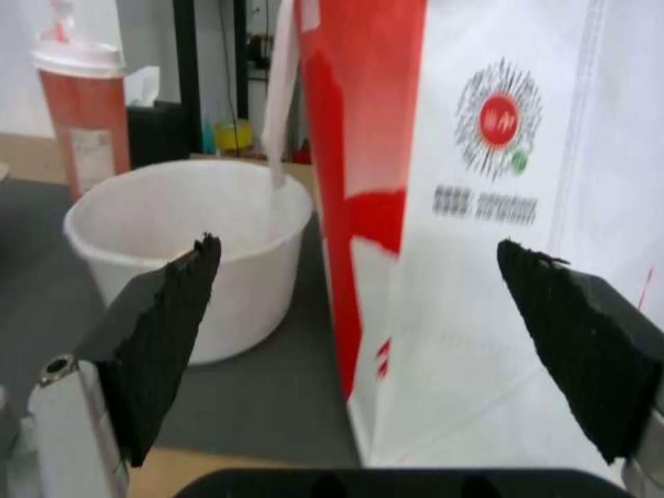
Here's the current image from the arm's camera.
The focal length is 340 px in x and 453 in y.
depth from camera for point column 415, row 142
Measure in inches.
7.3 in, roughly.
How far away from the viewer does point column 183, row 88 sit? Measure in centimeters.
Depth: 91.3 cm.
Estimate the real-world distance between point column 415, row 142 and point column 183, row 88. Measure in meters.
Straight line: 0.900 m.
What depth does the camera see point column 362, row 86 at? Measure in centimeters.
I'd estimate 19.5 cm.
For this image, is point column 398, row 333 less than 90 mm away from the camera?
no
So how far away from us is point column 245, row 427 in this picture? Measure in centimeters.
Estimated at 28.5 cm.
